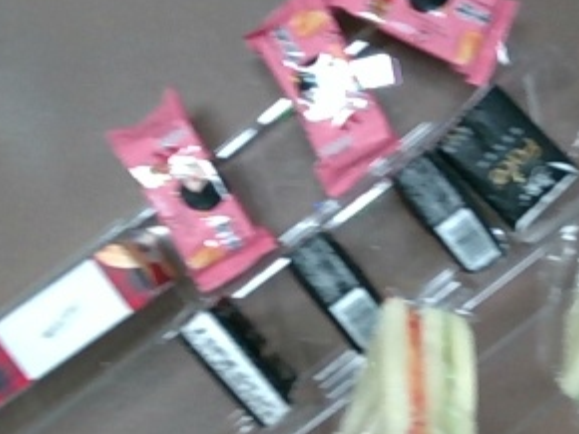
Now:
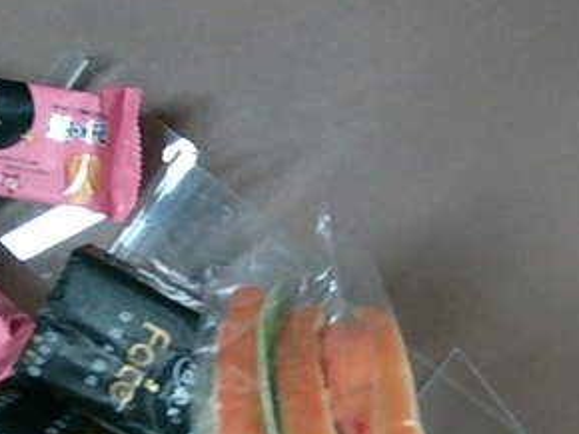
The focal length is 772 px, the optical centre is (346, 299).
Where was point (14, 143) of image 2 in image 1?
[430, 11]
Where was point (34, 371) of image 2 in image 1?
[449, 149]
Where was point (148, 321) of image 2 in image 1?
[529, 137]
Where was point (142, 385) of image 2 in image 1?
[510, 175]
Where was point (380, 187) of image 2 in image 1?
out of view
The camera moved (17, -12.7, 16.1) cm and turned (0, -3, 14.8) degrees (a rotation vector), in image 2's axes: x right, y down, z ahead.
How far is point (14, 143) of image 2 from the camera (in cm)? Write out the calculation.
Same point in image 1: (430, 11)
Lens distortion: small
Without the rotation = (430, 11) rotated by (0, 3, -14.8) degrees = (394, -7)
Parallax in x = 394 - 14 = 380 px
Pixels from centre = 394 - 346 = 48 px
Depth = (focal length * move right - pixels from centre * move ahead) / parallax = (772 * 17 - 48 * 16.1) / 380 = (13124 - 772.8) / 380 = 12351.2 / 380 = 32.5 cm
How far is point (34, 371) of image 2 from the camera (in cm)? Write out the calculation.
Same point in image 1: (449, 149)
Lens distortion: small
Without the rotation = (449, 149) rotated by (0, 3, -14.8) degrees = (448, 121)
Parallax in x = 448 - 34 = 414 px
Pixels from centre = 448 - 346 = 102 px
Depth = (focal length * move right - pixels from centre * move ahead) / parallax = (772 * 17 - 102 * 16.1) / 414 = (13124 - 1642.2) / 414 = 11481.8 / 414 = 27.7 cm
